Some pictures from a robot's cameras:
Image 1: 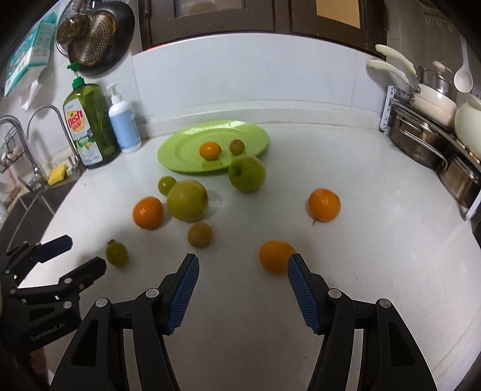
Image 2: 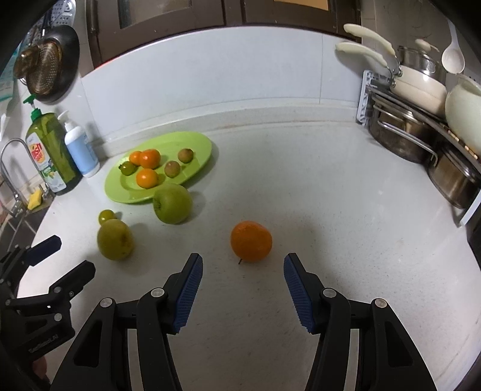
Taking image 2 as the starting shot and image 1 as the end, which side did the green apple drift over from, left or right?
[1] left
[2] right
1
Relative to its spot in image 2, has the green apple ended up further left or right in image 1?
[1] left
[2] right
2
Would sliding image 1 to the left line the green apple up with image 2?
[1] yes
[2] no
1
